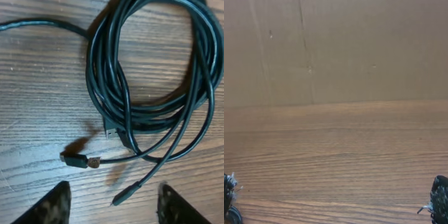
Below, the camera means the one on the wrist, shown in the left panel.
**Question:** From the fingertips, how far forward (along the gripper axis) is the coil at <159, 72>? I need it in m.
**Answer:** 0.108 meters

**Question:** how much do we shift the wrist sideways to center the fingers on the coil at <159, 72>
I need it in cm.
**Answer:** right 3.6 centimeters

